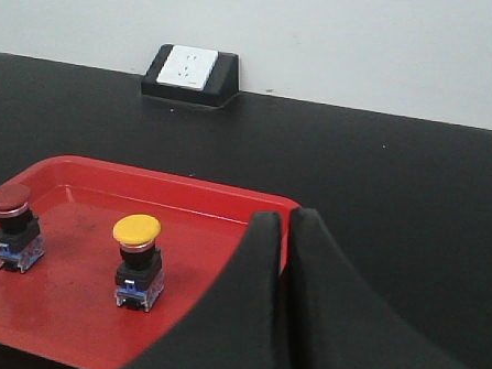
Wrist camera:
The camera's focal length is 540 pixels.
Query: Horizontal position check: is the tray located at 55,311 right or left of the yellow button located at 133,230 in the image? Answer in JSON.
Result: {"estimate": "left"}
Query: Would moving the red button located at 9,197 left or right bring it to the horizontal centre of the image? Answer in JSON.
Result: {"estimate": "right"}
Query: Based on the image, is the yellow button located at 133,230 more than 3 inches across? Answer in JSON.
Result: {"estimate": false}
Query: To bring the tray located at 55,311 over to the yellow button located at 133,230, does the robot need to move it down or up in the image? Answer in JSON.
Result: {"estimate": "up"}
